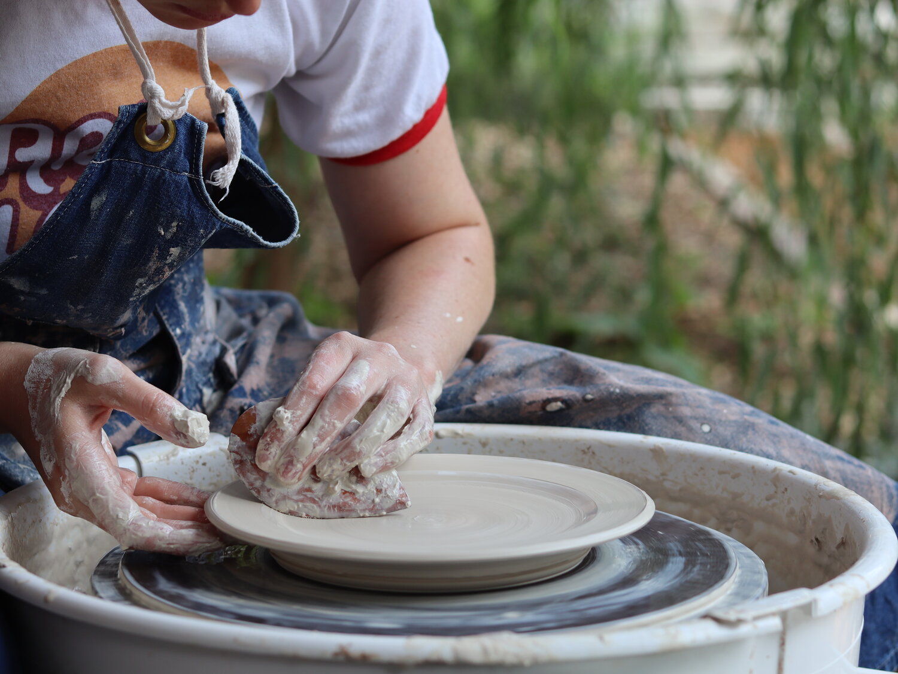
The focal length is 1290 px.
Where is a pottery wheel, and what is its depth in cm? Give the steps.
Pixel: (551, 604)
Edge pixels: (99, 593), (761, 582)
Apparent size = sqrt((761 - 99)**2 + (593 - 582)**2) = 662 px
Physical size ~ 35.0 cm
Distance = focal length * physical size / apparent size = 1290 * 35.0 / 662 = 68.2 cm
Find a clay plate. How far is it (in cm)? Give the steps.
Pixel: (450, 526)
Edge pixels: (217, 526), (651, 512)
Apparent size = sqrt((651 - 217)**2 + (526 - 512)**2) = 434 px
Physical size ~ 24.0 cm
Distance = focal length * physical size / apparent size = 1290 * 24.0 / 434 = 71.3 cm
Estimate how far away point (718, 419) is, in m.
0.875
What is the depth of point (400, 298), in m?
0.937
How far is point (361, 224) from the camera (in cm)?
101.5
